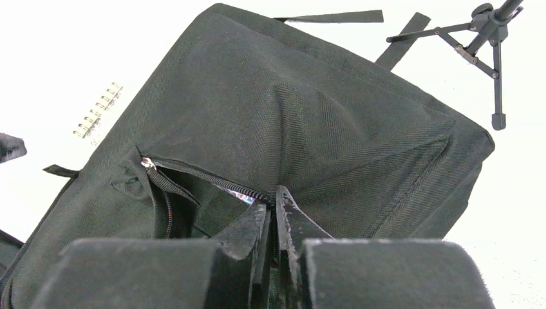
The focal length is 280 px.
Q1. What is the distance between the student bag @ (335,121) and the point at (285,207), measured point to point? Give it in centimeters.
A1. Roughly 10.8 centimetres

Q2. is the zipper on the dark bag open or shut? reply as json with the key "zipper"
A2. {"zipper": "open"}

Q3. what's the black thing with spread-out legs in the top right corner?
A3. a tripod

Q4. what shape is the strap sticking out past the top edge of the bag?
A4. a long, thin flat strip

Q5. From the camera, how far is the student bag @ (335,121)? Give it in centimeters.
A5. Roughly 19.7 centimetres

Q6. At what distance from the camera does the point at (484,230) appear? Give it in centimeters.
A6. Roughly 32.0 centimetres

